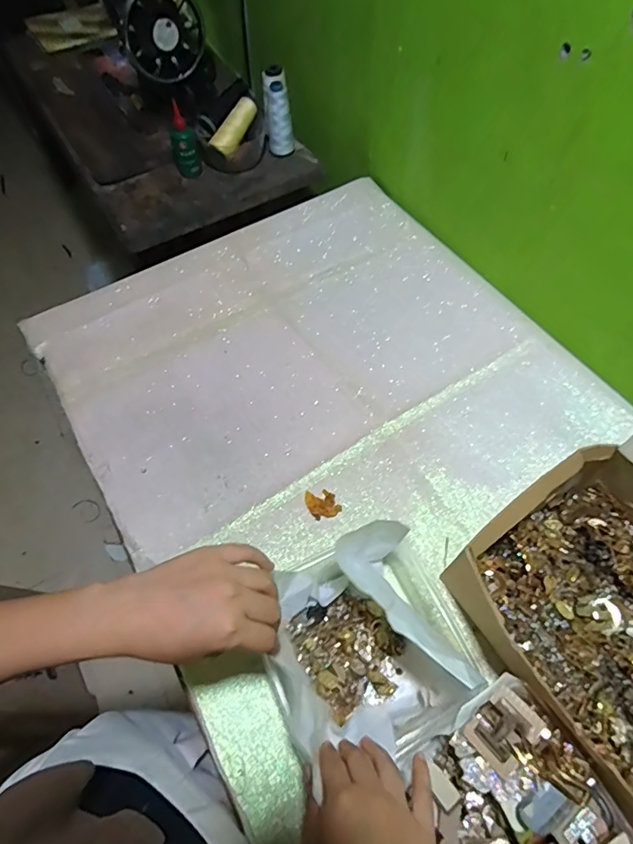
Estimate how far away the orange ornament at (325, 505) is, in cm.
54.7
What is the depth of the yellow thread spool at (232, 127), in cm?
84.2
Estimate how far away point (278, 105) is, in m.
0.838
